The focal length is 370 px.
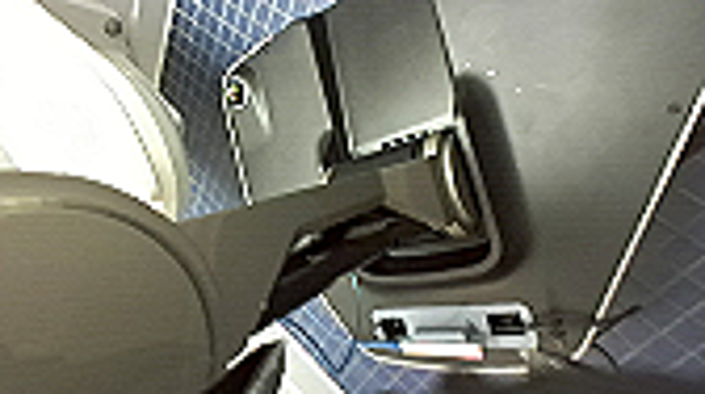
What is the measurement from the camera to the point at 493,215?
41.9 cm

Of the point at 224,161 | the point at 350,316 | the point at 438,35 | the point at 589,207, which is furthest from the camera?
the point at 224,161

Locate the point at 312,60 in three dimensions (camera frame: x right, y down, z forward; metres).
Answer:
(-0.045, -0.209, 0.549)

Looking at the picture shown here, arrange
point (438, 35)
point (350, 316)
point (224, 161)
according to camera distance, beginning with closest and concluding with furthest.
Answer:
point (438, 35) → point (350, 316) → point (224, 161)

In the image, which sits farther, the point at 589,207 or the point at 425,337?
the point at 425,337

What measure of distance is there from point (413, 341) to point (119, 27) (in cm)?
113.3

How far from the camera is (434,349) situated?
18.59 inches

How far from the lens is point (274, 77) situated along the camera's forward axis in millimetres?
595

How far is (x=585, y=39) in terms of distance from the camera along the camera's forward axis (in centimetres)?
34.4

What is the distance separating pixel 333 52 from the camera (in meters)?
0.566

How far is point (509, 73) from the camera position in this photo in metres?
0.388

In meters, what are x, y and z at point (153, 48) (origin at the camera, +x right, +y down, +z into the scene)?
(-0.593, -0.477, 1.142)

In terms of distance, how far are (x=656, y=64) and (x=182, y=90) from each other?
3.815 feet

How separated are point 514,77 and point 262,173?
17.17 inches

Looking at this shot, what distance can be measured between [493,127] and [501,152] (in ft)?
0.098

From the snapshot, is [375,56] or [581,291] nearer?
[581,291]

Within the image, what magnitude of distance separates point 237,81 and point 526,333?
58.4 cm

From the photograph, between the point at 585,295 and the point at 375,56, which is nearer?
the point at 585,295

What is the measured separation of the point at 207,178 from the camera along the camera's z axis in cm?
119.9

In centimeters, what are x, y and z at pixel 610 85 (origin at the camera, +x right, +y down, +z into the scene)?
(25.2, -10.8, 34.3)

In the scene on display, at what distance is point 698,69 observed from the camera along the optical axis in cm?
30.7

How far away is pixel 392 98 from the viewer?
0.525 meters

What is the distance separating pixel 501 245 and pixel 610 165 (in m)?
0.134
